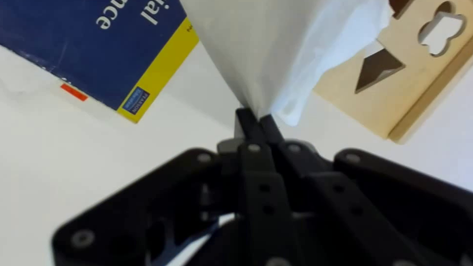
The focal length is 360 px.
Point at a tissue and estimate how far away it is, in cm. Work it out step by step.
Location: (281, 4)
Edges: (190, 20), (388, 20)
Size in the image = 388 - 190 = 198 px
True size ~ 8.8 cm
Distance = focal length * true size / size in the image = 360 * 8.8 / 198 = 16.0 cm
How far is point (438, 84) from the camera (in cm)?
31.5
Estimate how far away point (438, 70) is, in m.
0.312
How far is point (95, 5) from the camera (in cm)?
29.1
